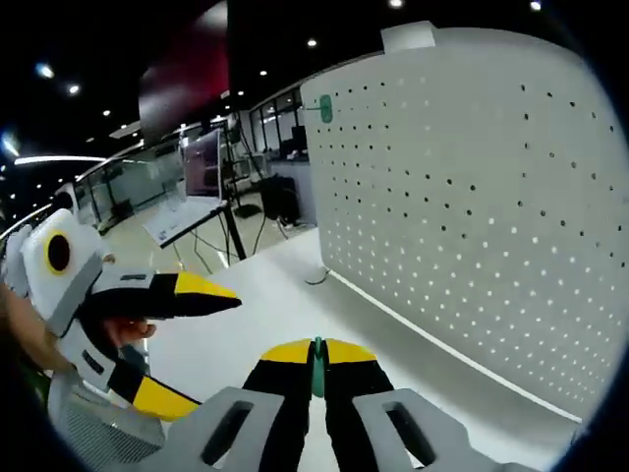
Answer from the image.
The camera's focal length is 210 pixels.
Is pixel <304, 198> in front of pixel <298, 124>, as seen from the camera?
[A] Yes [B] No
[A] Yes
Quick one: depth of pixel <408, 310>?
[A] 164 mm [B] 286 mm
[B] 286 mm
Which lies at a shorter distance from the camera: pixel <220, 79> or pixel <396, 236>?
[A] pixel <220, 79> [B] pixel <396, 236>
[B] pixel <396, 236>
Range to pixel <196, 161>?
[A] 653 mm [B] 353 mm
[A] 653 mm
